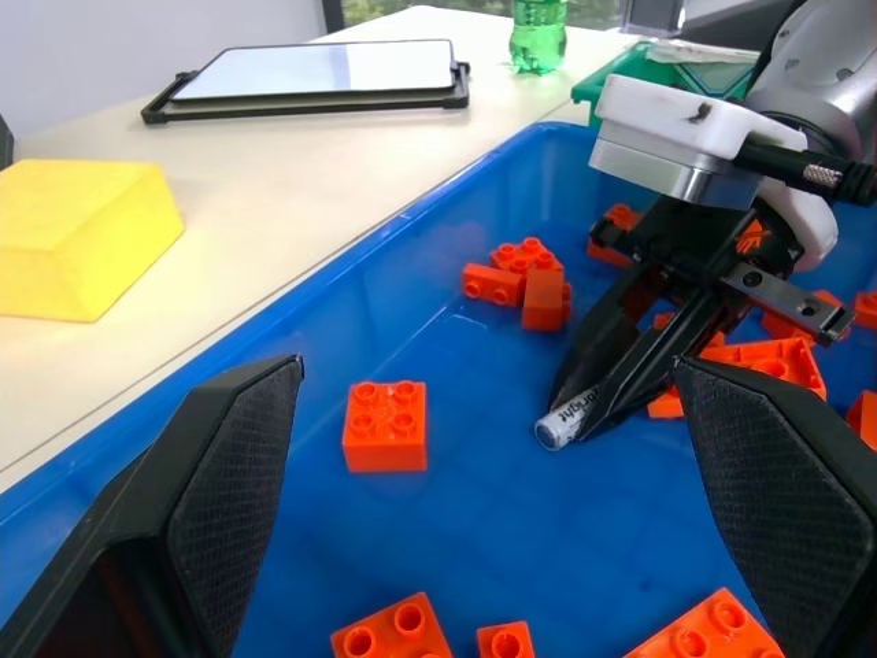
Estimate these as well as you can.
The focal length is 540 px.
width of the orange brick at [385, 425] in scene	0.030 m
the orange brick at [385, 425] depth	0.205 m
